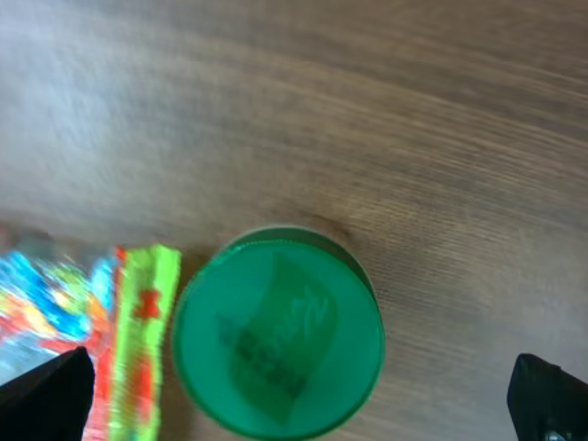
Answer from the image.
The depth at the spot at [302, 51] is 206 millimetres.
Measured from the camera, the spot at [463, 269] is 211 millimetres away.
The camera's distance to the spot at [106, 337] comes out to 192 millimetres.
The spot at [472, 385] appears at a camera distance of 216 millimetres.
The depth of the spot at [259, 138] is 211 millimetres.
